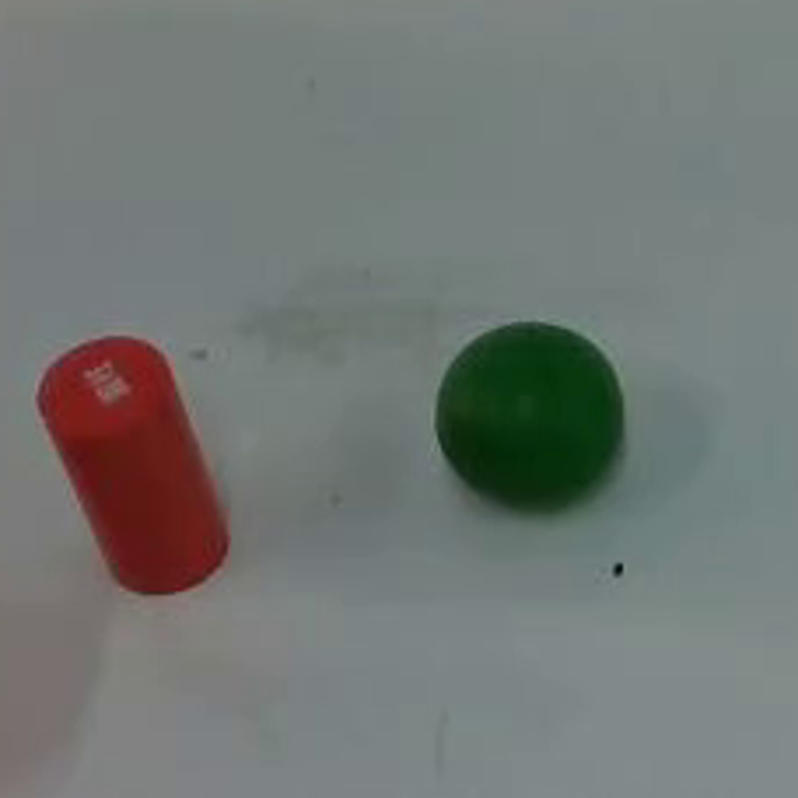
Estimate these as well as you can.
To tow the green ball further from the centre of the photo, which side of it should the rope be tied to, right or left? Answer: right
Suppose two copies of the green ball slid sideways at the same speed in opposite directions. Which way, right or left, is the one that exits the photo first going? Answer: right
